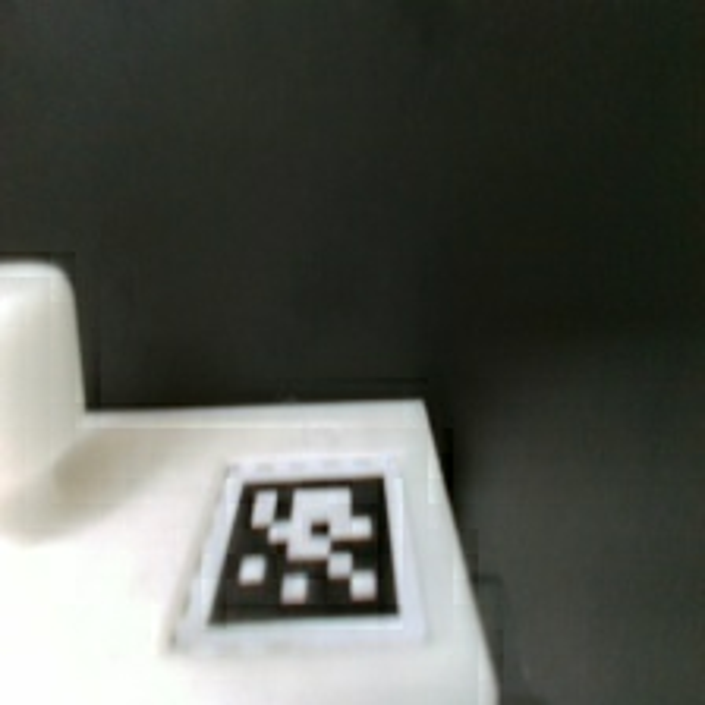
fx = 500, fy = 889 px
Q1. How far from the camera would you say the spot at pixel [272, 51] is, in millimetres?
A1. 84

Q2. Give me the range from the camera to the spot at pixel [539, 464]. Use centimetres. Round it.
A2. 10

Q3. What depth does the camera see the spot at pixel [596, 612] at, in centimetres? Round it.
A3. 10

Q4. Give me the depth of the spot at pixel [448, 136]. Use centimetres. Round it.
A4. 9

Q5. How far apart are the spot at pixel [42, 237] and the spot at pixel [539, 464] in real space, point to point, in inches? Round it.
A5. 4

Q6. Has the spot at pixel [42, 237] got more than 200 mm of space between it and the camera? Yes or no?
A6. no

